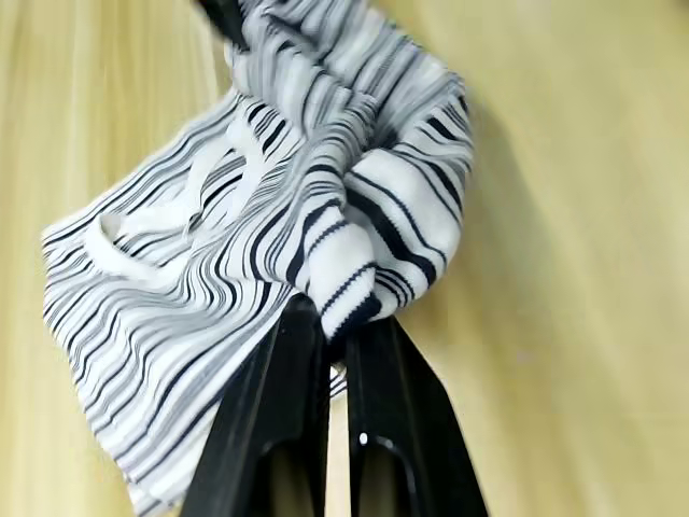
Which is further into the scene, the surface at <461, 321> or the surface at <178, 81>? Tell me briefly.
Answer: The surface at <178, 81> is deeper.
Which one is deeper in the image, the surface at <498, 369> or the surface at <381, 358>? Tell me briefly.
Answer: The surface at <498, 369> is further away.
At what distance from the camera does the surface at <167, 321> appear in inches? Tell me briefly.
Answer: Estimated at 6.7 inches.
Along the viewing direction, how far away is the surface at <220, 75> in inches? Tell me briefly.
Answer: The surface at <220, 75> sits about 9.2 inches away.
